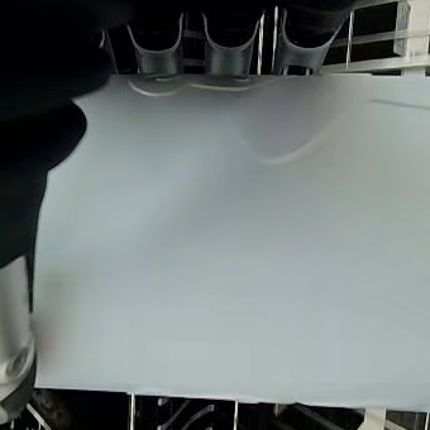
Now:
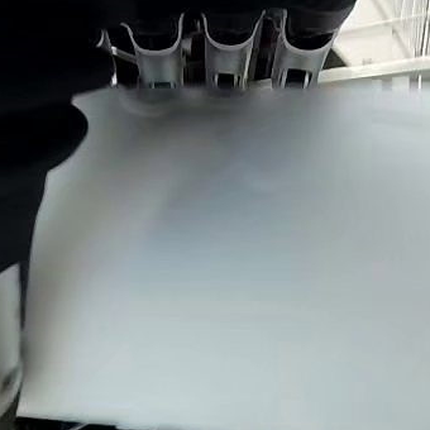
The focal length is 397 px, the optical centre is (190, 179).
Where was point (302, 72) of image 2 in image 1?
on the gripper
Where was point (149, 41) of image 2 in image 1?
on the gripper
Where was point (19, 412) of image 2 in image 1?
on the gripper
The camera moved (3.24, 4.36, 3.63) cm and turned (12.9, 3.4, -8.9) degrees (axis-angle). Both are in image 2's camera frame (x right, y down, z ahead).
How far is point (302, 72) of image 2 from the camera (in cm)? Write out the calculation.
In image 1: it moves with the camera, so can't triangulate
Depth by eye ≈ 12.4 cm
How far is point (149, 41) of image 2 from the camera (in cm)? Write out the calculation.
In image 1: it moves with the camera, so can't triangulate
Depth by eye ≈ 12.1 cm
